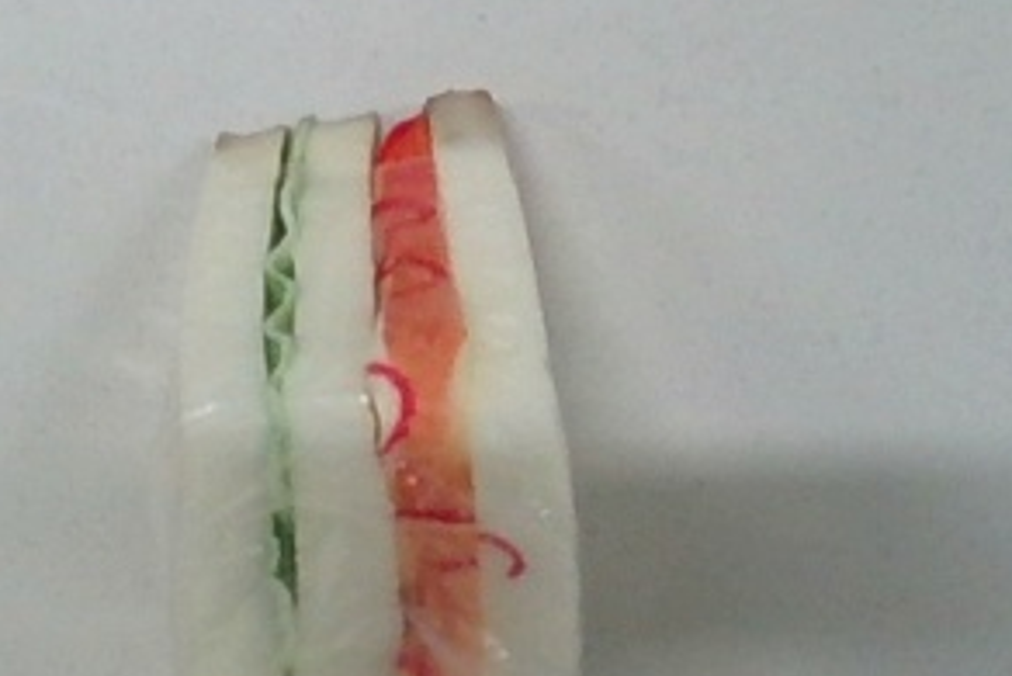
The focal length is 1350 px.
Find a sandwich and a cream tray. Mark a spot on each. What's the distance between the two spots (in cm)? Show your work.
Sandwich: pixel (365, 573), depth ≈ 15.5 cm
Cream tray: pixel (989, 91), depth ≈ 22.1 cm
Difference in the image plane ≈ 12.2 cm
Depth difference = 22.1 - 15.5 = 6.6 cm
Total distance = √(difference in the image plane² + depth difference²) = √(12.2² + 6.6²) = 13.9 cm
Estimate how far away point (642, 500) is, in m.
0.229
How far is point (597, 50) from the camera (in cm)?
22.0
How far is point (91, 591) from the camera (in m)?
0.231
